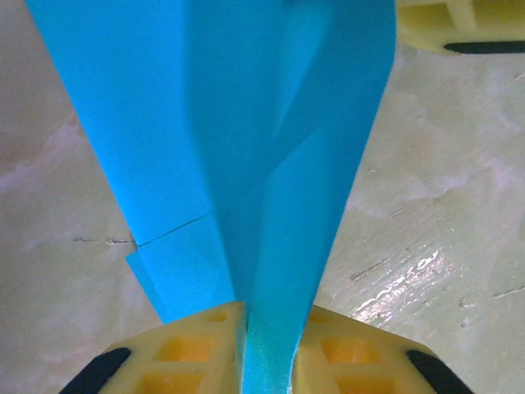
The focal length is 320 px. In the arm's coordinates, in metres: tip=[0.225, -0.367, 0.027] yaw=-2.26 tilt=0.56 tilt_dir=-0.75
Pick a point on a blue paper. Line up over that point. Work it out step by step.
Blue paper: at (226, 111)
Spot straight below the gripper: (266, 297)
Error right in the image ~ -0.013 m
Error up in the image ~ 0.057 m
Image right, in the arm's axes = (cos(yaw), sin(yaw)) = (cos(-2.26), sin(-2.26)) = (-0.636, -0.772)
Image up, in the arm's axes = (-sin(yaw), cos(yaw)) = (0.772, -0.636)
Move = error right * image right + error up * image up = -0.013 * (-0.636, -0.772) + 0.057 * (0.772, -0.636) = (0.052, -0.026) m
New position = tip + move = (0.225, -0.367) + (0.052, -0.026) = (0.277, -0.393) m
Length of the move = sqrt(0.052**2 + (-0.026)**2) = 0.058 m
Already lined up (within 0.02 m)? 0.058 >= 0.02, so no
